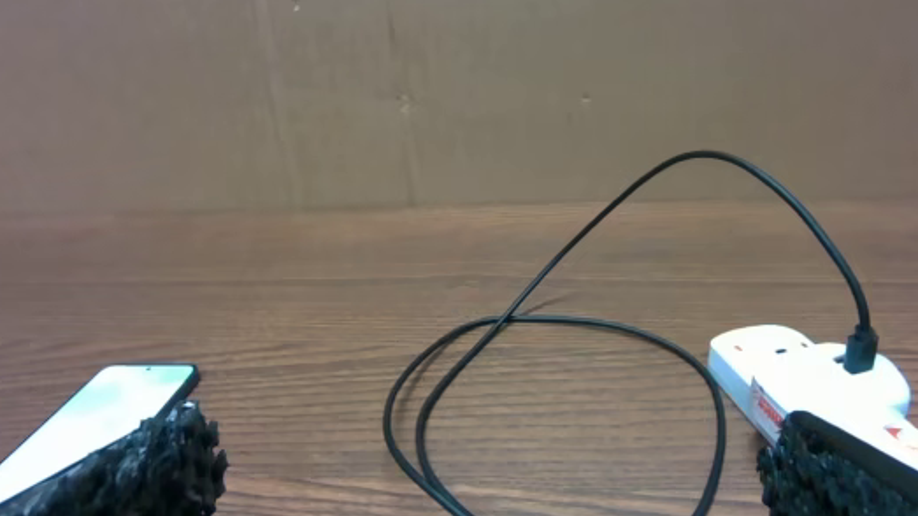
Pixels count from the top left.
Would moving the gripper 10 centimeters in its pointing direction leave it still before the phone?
yes

